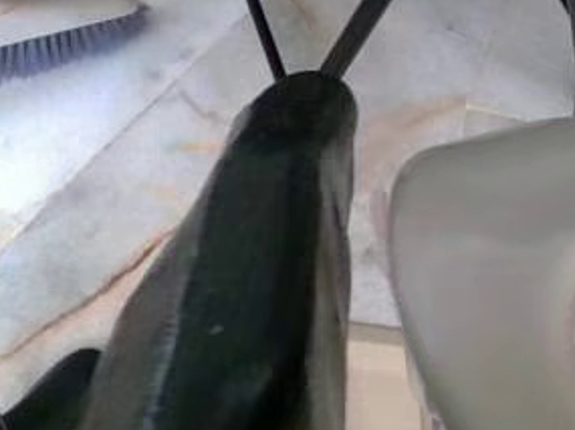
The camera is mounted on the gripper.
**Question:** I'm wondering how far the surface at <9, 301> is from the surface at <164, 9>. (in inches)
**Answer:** 15.2 inches.

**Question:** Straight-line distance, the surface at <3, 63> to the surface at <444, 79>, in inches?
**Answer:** 19.0 inches.

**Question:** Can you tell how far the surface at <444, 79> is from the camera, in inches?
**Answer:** 36.2 inches.

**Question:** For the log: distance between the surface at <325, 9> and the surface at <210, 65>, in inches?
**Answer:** 6.2 inches.

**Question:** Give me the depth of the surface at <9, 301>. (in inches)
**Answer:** 34.9 inches.

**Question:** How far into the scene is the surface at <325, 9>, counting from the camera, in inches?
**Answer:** 39.0 inches.

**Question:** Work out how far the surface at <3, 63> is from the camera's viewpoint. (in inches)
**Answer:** 35.7 inches.

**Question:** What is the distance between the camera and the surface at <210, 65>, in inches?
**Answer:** 38.3 inches.

